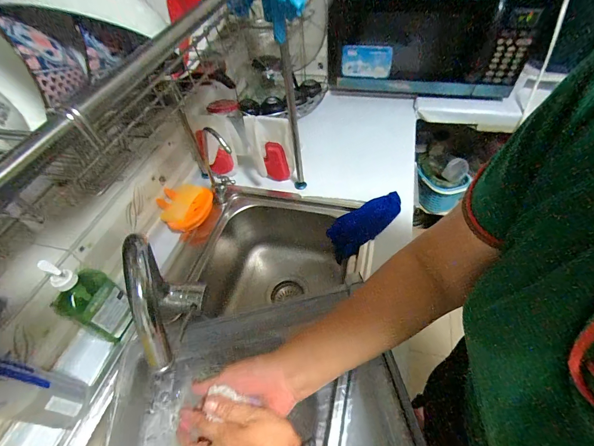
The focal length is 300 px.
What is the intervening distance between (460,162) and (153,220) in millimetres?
1023

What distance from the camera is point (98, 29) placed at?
0.28 m

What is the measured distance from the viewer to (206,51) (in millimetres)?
789

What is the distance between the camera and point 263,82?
0.98 m

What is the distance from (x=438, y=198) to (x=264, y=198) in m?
0.74

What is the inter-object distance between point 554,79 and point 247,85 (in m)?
0.87

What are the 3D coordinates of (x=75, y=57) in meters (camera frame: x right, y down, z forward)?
(-0.225, -0.168, 0.306)

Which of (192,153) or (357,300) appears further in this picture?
(192,153)

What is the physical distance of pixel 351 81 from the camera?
0.94m

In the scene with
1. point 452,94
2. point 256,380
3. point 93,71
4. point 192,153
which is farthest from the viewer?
point 452,94

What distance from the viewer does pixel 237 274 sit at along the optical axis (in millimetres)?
835

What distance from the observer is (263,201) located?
0.75m

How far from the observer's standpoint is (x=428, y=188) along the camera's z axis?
3.762ft

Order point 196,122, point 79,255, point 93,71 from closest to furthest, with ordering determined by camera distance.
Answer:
point 93,71 < point 79,255 < point 196,122

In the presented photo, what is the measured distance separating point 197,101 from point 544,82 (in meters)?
0.95

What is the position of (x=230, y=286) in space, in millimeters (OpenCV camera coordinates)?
(-182, 171, 822)

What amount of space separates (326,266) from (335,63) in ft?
2.04

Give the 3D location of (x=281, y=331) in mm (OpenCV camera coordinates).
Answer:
(-28, 195, 543)

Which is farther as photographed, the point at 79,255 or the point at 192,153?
the point at 192,153

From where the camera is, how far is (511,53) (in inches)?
30.11

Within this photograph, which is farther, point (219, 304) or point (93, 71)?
point (219, 304)

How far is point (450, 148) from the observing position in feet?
3.78

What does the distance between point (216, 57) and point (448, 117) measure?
0.69 metres
